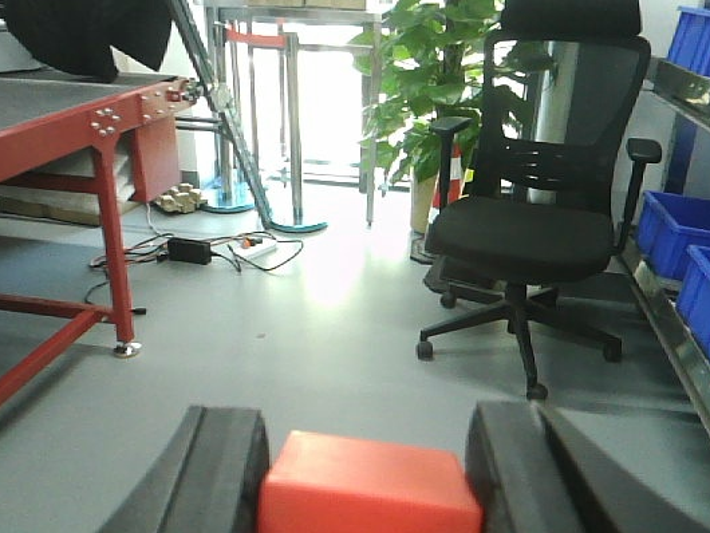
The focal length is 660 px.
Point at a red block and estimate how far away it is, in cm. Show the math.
Location: (367, 524)
Opposite edges: (257, 520), (480, 527)
Span in pixels = sqrt((480 - 257)^2 + (527 - 520)^2) = 223 px
Physical span ≈ 2.9 cm
Distance = focal length * physical span / span in pixels = 660 * 2.9 / 223 = 8.6 cm
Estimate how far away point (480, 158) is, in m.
2.115
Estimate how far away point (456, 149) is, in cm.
257.0
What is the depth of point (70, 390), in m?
1.868
